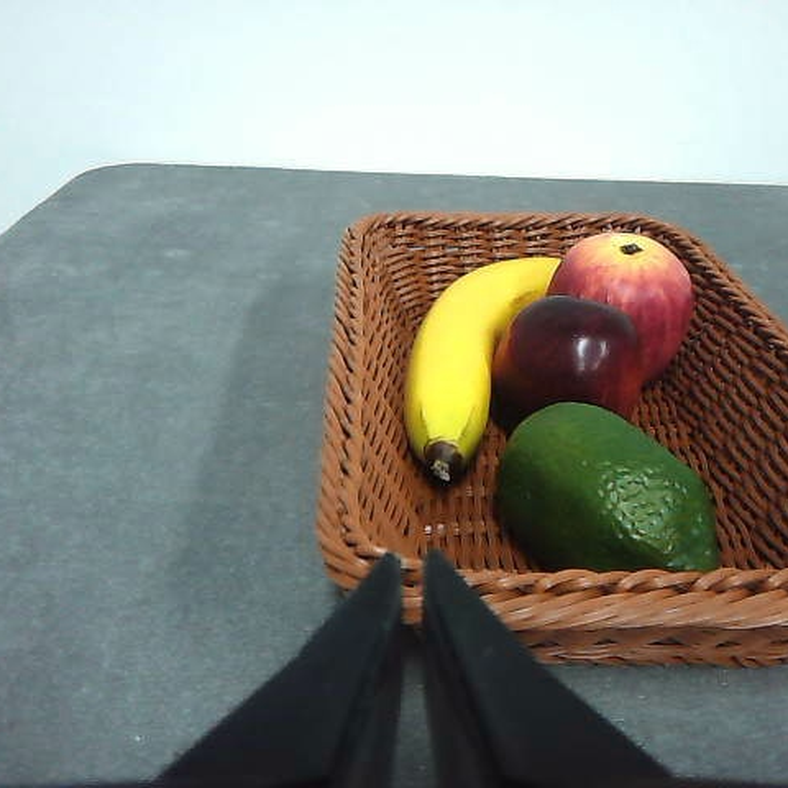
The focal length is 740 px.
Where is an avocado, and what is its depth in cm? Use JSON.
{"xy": [606, 490], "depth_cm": 23.8}
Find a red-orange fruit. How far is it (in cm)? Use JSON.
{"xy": [629, 284], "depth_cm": 33.3}
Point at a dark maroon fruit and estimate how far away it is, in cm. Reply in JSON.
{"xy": [568, 348], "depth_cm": 29.9}
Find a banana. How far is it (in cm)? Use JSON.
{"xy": [462, 352], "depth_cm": 31.8}
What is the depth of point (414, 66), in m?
0.635
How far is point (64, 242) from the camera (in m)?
0.531
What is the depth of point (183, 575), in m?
0.272
